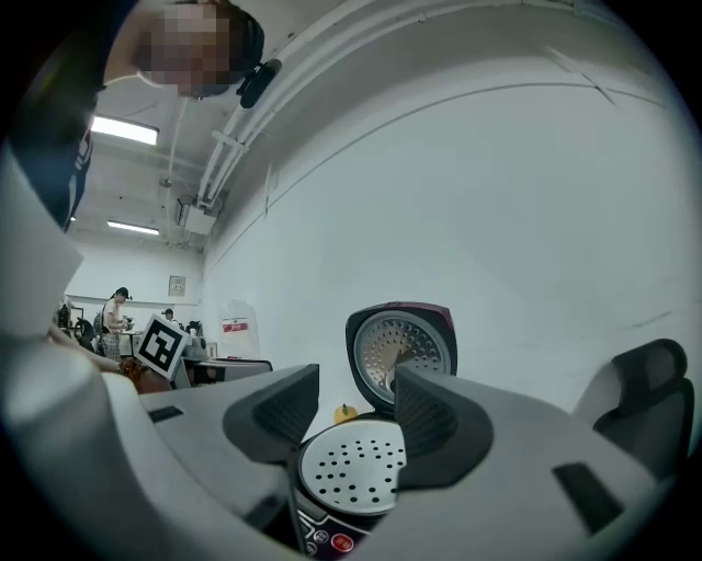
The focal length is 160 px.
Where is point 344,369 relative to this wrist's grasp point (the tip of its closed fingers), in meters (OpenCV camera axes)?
(-0.034, 0.320, 0.564)

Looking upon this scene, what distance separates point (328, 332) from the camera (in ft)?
2.44

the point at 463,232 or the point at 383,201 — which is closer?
the point at 463,232

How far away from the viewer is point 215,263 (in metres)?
2.42

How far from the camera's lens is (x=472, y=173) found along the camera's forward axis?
45.0 centimetres

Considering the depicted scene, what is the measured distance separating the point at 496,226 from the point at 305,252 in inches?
34.42

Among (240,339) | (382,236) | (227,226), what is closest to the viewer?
(382,236)

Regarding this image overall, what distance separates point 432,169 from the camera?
536 millimetres

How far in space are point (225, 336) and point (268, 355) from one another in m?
0.36

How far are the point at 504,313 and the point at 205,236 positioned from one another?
4.72 metres

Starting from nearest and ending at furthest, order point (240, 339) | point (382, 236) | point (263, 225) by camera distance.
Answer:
1. point (382, 236)
2. point (240, 339)
3. point (263, 225)

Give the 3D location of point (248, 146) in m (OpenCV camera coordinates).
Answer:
(-0.995, -1.297, 1.124)

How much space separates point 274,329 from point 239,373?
3.096 ft

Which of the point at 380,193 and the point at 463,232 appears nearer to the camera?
the point at 463,232

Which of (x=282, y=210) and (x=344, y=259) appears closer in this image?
(x=344, y=259)

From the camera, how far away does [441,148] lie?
1.691ft

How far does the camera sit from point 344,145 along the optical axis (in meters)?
0.82

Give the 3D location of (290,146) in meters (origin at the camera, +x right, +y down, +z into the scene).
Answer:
(-0.657, -1.412, 1.339)

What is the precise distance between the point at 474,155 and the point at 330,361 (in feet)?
3.43

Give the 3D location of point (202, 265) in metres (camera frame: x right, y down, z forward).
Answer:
(-4.034, -0.486, 3.464)

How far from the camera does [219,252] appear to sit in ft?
7.48

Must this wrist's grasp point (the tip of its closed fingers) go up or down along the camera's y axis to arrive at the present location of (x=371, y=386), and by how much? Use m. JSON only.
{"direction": "down", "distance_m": 0.205}

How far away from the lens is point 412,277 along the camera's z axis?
0.55m

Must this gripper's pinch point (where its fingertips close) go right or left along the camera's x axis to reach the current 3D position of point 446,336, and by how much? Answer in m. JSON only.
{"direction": "right", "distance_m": 0.178}

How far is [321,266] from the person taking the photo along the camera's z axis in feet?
2.67

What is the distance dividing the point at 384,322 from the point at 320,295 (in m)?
0.50

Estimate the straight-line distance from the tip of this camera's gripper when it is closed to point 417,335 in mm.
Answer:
256
